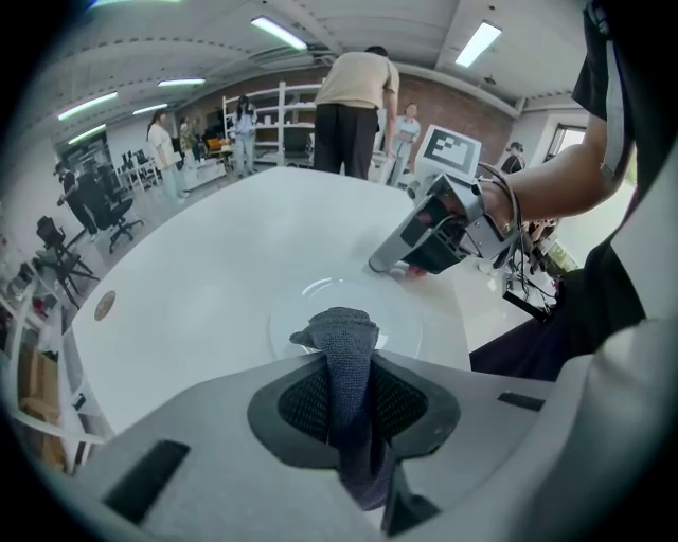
Q1. Estimate the distance from the camera to the point at [466, 292].
A1. Approximately 1.440 m.

Q2. Estimate the distance from the camera to the point at [308, 136].
A2. Approximately 3.095 m.

Q3. Estimate the distance from the camera to the point at [448, 353].
A3. Approximately 0.165 m.

Q4. Estimate the distance from the camera to the point at [384, 310].
A4. Approximately 0.195 m.

Q5. Estimate the distance from the camera to the point at [215, 320].
A5. Approximately 0.153 m.

Q6. Estimate the distance from the camera to the point at [284, 127].
A6. Approximately 2.998 m.

